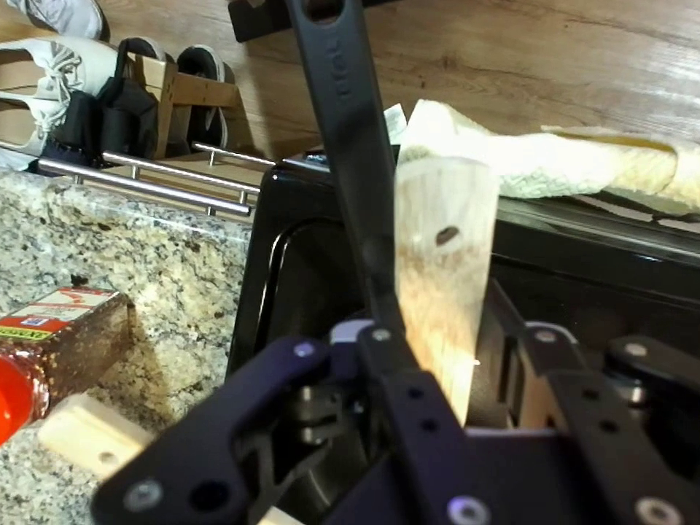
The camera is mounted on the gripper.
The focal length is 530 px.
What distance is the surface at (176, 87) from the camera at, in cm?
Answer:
84
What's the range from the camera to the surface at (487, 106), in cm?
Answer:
117
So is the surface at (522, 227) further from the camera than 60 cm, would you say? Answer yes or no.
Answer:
no
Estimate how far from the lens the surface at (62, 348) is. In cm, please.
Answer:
34
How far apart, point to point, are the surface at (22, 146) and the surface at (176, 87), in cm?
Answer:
24
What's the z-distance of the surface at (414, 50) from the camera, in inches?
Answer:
45
